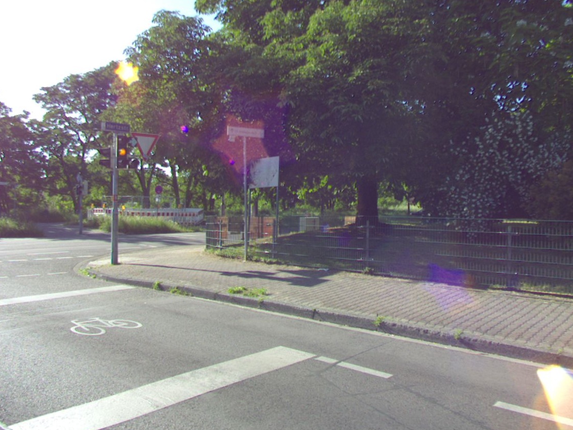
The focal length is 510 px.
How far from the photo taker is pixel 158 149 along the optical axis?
15.4m

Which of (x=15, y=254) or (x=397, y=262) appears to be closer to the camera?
(x=397, y=262)

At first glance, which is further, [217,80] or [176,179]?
[176,179]

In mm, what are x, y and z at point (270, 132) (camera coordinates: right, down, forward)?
(-435, -2207, 14066)

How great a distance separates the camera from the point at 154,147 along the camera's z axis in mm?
15072

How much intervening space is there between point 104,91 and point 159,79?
33930mm

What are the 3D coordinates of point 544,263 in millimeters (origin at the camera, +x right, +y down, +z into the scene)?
(4279, 783, 8615)

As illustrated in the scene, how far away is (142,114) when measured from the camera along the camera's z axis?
14.4 m

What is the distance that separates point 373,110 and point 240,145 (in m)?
3.70

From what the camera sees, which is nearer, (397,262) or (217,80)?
(397,262)

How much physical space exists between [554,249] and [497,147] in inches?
115

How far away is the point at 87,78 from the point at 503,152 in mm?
45795

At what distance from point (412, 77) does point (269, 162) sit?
4.34 metres

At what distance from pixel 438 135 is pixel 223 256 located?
580 cm

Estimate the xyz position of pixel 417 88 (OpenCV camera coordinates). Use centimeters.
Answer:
(330, -311, 1287)

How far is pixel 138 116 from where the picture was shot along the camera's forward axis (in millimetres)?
13761

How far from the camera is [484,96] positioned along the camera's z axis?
39.7ft

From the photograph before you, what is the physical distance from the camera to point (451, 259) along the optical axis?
31.4 feet

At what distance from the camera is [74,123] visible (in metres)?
46.4

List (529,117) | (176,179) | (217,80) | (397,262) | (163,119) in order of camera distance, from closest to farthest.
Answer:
(397,262)
(529,117)
(217,80)
(163,119)
(176,179)

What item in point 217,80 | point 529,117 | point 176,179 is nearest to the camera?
point 529,117

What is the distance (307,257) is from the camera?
10.5m

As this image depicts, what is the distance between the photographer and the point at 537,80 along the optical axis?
11462 millimetres
